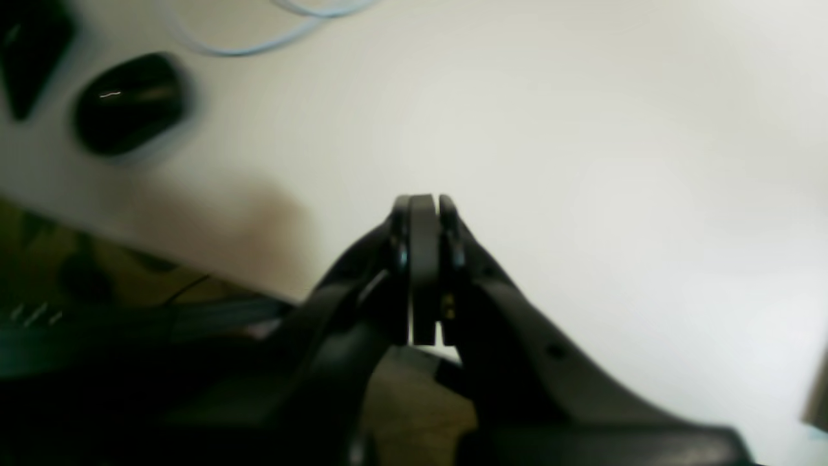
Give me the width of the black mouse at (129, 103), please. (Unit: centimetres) About 6.5 centimetres
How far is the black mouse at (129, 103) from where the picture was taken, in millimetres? About 284 millimetres
